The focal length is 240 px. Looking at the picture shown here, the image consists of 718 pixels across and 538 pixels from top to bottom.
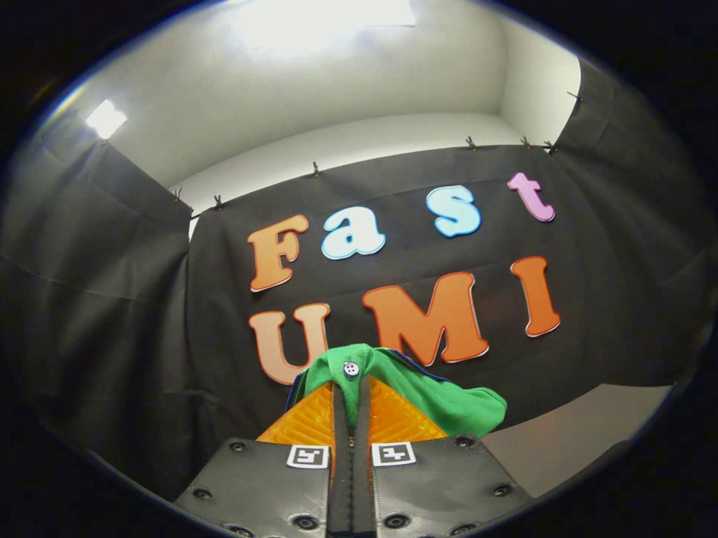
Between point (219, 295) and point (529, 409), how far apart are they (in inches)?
52.50

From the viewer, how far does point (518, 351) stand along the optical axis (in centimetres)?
64.6

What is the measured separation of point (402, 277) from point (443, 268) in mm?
152

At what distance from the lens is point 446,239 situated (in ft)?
2.85

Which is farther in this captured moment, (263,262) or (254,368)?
(263,262)

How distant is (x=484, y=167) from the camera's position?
98.9cm

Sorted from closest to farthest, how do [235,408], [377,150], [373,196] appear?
[235,408] → [373,196] → [377,150]

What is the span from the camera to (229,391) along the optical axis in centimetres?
76.7

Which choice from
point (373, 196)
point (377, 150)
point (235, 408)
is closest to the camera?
point (235, 408)

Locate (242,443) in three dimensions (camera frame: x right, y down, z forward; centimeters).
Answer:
(-4.1, 7.1, 5.7)

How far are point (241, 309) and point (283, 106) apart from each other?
2.05 meters

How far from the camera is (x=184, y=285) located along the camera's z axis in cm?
90.5

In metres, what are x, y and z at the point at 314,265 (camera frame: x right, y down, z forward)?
(-0.172, -0.016, 0.940)

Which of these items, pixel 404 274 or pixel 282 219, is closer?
pixel 404 274

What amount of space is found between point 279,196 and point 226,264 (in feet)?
1.59

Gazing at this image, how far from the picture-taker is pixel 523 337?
659mm

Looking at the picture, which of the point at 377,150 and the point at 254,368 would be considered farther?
the point at 377,150

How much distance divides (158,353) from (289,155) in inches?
73.14

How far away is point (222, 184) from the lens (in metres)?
1.83

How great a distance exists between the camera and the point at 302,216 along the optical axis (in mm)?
1073

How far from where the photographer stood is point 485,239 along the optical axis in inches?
32.75

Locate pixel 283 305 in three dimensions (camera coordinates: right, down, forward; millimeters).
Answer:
(-287, 156, 889)

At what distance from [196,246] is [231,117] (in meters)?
1.65
